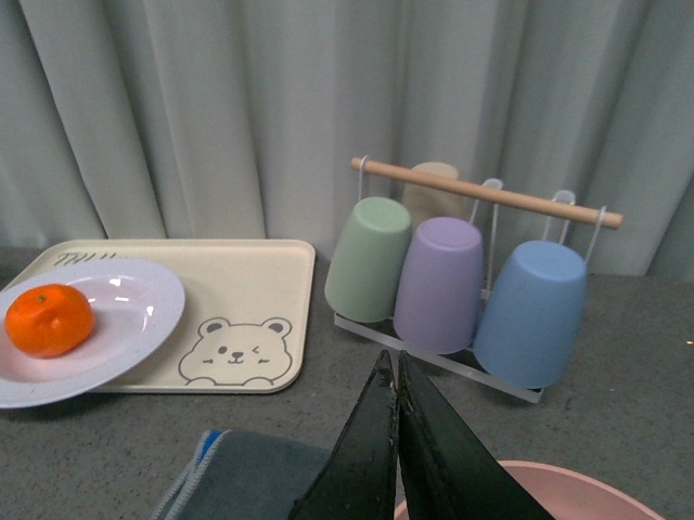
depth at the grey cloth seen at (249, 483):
0.32 m.
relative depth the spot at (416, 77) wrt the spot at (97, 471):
0.15 m.
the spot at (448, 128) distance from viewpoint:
0.51 m.
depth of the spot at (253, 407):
0.40 m.
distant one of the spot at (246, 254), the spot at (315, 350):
The spot at (246, 254).
